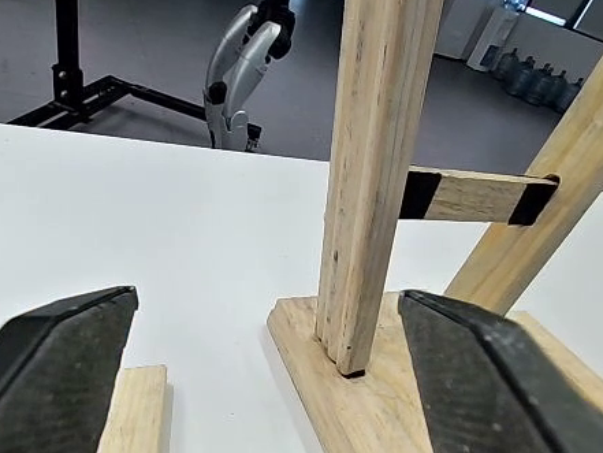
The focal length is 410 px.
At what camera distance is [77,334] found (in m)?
0.069

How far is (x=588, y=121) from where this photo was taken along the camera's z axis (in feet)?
0.785

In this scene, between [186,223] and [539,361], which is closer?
[539,361]

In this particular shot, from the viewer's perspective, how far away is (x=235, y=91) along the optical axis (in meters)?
1.625

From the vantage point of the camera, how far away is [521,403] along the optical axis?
55 mm

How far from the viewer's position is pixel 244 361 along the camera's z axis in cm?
25.0

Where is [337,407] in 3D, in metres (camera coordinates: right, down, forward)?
(0.019, 0.096, 0.212)

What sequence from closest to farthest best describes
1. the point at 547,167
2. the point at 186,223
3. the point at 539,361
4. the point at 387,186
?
the point at 539,361
the point at 387,186
the point at 547,167
the point at 186,223

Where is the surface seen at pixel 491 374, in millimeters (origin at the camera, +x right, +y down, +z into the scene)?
(29, 22, 62)

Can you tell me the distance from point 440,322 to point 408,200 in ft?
0.415

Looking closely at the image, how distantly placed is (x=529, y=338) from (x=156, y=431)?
16.7cm

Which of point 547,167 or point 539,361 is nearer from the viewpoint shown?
point 539,361

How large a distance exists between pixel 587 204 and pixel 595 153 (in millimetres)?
29

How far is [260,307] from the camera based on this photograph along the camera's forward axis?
0.294m

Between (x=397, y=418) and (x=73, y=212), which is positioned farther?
(x=73, y=212)

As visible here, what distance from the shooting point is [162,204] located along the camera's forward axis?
1.178ft

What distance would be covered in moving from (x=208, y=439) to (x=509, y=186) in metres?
0.205

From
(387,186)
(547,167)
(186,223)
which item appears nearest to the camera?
(387,186)

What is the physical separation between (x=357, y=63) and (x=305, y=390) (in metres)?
0.167

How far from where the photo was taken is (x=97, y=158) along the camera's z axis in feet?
1.266

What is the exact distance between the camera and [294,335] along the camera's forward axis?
0.251m

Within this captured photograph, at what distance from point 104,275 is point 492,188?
9.54 inches

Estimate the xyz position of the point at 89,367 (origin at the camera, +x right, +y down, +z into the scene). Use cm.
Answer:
(-3.9, 2.6, 7.2)
